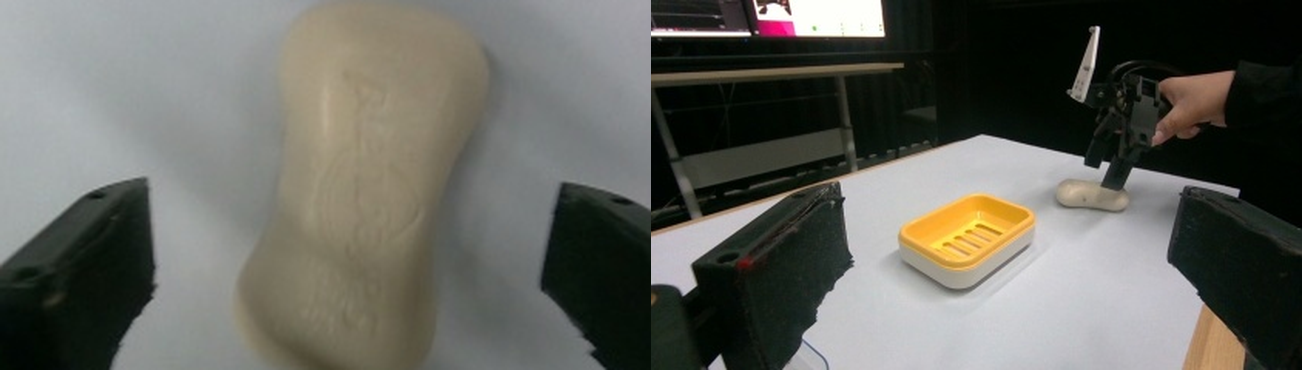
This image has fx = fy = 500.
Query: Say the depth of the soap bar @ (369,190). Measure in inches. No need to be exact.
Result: Approximately 4 in.
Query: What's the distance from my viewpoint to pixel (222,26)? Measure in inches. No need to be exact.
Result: I'd estimate 5 in.
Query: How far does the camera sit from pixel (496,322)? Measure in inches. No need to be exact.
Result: It's 6 in away.
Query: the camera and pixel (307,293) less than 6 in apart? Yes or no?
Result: yes
